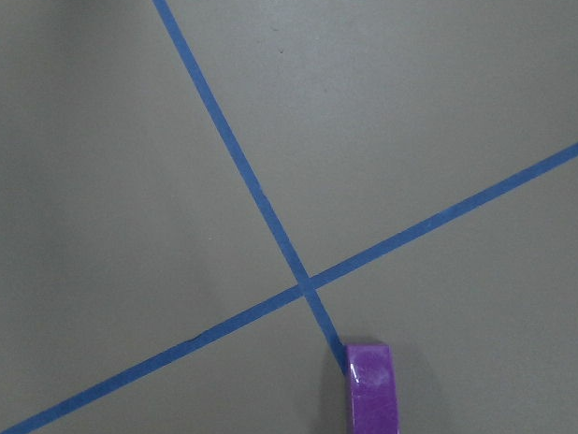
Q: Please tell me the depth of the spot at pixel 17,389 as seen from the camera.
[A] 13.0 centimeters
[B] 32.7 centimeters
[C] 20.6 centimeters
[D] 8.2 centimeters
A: [B]
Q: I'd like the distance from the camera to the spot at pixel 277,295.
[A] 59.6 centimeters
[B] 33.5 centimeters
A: [B]
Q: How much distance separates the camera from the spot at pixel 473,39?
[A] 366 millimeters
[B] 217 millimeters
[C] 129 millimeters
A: [A]
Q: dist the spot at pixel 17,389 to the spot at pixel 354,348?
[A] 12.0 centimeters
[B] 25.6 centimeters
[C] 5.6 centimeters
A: [B]
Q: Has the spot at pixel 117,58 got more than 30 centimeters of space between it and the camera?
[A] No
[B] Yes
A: [B]
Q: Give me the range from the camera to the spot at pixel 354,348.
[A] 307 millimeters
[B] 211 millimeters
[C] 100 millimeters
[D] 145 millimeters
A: [A]
